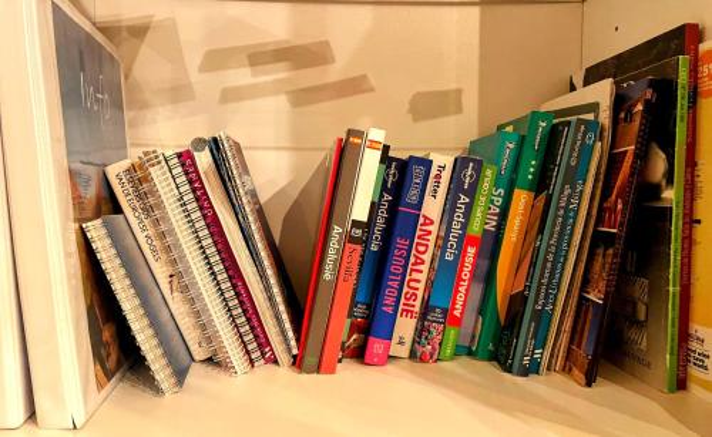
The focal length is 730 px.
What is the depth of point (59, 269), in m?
0.510
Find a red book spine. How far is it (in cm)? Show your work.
Location: (687, 209)
Edges: (681, 389), (695, 24)
Span in pixels = √((695 − 681)² + (389 − 24)²) = 365 px
Actual span ≈ 29.2 cm
Depth = focal length × actual span / span in pixels = 730 × 29.2 / 365 = 58.4 cm
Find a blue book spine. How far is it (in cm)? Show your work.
Location: (551, 239)
Edges: (517, 373), (585, 120)
Span in pixels = √((585 − 517)² + (373 − 120)²) = 262 px
Actual span ≈ 22.5 cm
Depth = focal length × actual span / span in pixels = 730 × 22.5 / 262 = 62.7 cm
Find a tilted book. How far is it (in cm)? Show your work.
Location: (608, 231)
Edges: (577, 382), (642, 80)
Span in pixels = √((642 − 577)² + (382 − 80)²) = 309 px
Actual span ≈ 25.7 cm
Depth = focal length × actual span / span in pixels = 730 × 25.7 / 309 = 60.7 cm
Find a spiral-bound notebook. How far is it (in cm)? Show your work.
Location: (195, 256)
Edges: (155, 151), (238, 373)
Span in pixels = √((238 − 155)² + (373 − 151)²) = 237 px
Actual span ≈ 19.7 cm
Depth = focal length × actual span / span in pixels = 730 × 19.7 / 237 = 60.7 cm
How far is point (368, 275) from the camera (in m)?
0.644
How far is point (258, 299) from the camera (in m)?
0.620
